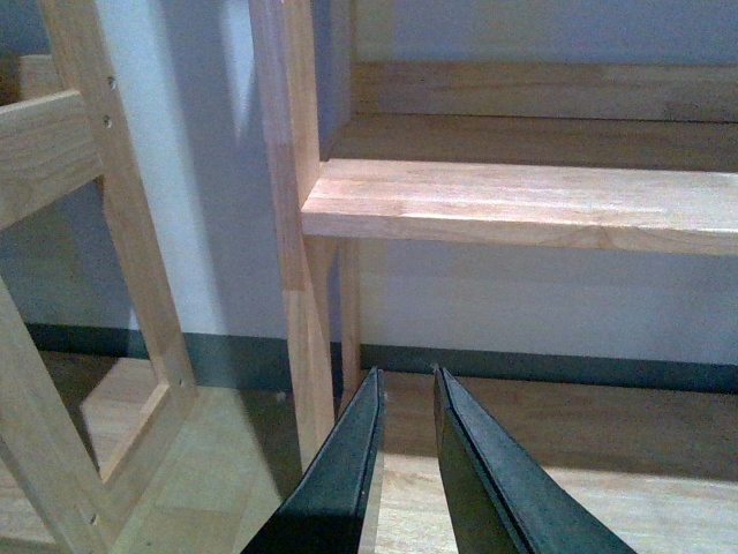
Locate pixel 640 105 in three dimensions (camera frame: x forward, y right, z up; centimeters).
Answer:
(47.9, 28.6, 18.6)

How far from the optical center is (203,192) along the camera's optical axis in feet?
2.00

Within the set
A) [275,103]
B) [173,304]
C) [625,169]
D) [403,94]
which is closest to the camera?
[275,103]

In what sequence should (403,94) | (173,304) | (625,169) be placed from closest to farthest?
(625,169), (403,94), (173,304)

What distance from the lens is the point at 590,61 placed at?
49.3cm

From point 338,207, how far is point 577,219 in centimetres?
14.3

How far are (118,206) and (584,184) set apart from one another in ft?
1.69

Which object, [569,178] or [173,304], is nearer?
[569,178]

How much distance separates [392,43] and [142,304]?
18.57 inches

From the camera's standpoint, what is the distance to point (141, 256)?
60.7 centimetres

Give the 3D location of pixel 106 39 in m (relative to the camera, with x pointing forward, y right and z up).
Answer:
(0.519, -0.299, 0.276)

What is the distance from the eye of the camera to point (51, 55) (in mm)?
510

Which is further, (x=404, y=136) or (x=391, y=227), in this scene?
(x=404, y=136)

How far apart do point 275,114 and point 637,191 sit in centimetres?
24.8

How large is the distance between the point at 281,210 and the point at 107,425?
60.2 centimetres

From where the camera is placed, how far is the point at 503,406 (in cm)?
67.9

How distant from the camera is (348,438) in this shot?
7.7cm

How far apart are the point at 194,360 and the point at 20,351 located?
37.5 centimetres

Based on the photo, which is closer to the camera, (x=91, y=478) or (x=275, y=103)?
(x=275, y=103)

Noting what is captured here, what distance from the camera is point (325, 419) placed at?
397 mm

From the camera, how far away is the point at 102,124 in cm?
51.1

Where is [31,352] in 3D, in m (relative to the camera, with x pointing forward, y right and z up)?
(0.421, -0.313, -0.065)

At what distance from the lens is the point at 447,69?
486mm
